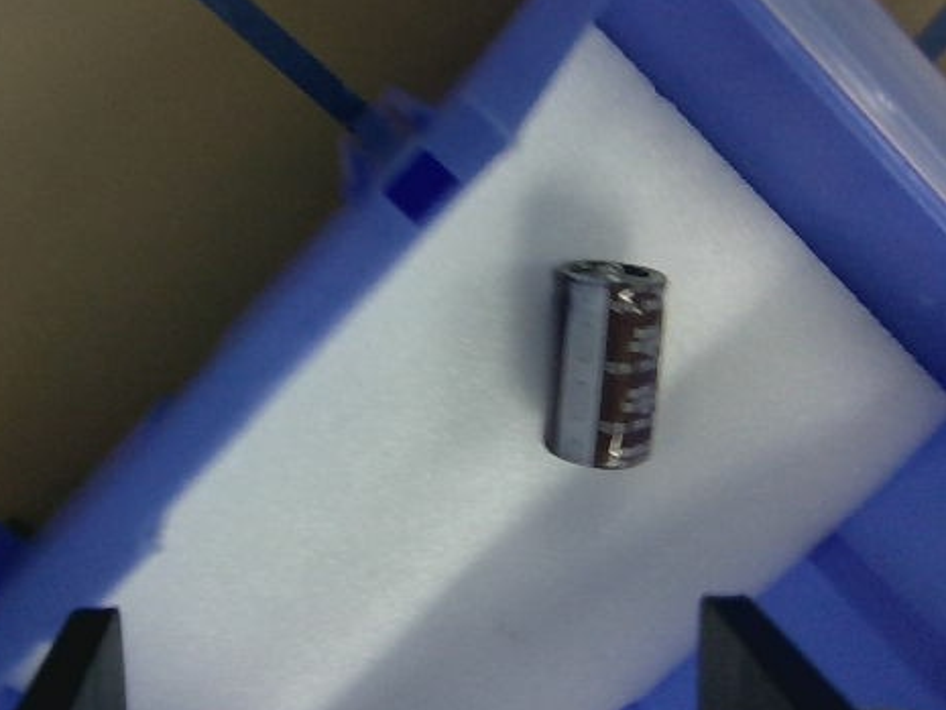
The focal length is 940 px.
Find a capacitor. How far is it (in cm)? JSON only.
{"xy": [611, 302], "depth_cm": 27.3}
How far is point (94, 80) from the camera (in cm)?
26.9
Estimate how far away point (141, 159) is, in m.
0.274
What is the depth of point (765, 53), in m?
0.228
